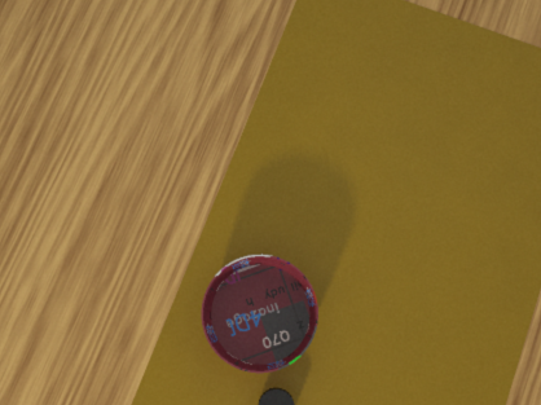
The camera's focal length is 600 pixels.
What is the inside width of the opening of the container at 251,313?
7.2 cm.

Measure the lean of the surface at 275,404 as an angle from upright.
90°.

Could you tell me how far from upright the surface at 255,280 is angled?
90°.

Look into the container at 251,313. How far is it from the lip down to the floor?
2.8 cm.

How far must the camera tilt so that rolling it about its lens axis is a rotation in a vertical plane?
78°.

